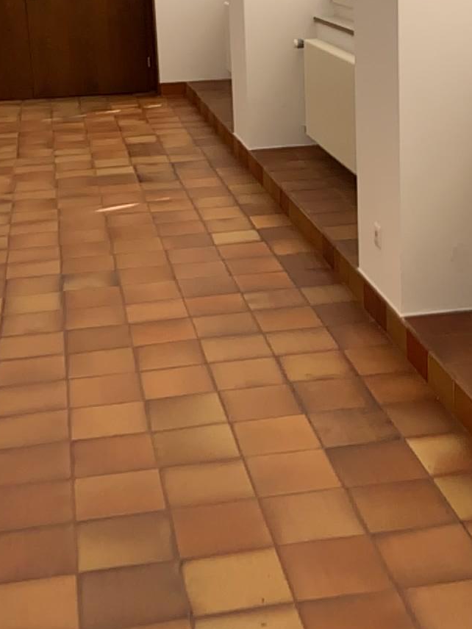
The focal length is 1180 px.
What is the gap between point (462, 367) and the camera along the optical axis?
3940 millimetres

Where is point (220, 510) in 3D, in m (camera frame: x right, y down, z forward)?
(-0.04, 0.52, 3.26)

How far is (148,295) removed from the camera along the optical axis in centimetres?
501

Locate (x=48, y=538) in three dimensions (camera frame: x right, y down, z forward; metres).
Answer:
(-0.48, 0.57, 3.16)

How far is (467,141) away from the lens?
13.6ft

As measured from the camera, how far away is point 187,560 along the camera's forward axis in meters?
3.03

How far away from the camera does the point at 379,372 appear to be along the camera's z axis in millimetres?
4151

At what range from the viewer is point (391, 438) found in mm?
3636

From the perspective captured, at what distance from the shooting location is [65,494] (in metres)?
3.39

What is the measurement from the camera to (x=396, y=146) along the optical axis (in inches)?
167

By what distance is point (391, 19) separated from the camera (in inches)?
163

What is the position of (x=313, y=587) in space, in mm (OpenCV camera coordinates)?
(186, 642, 2890)
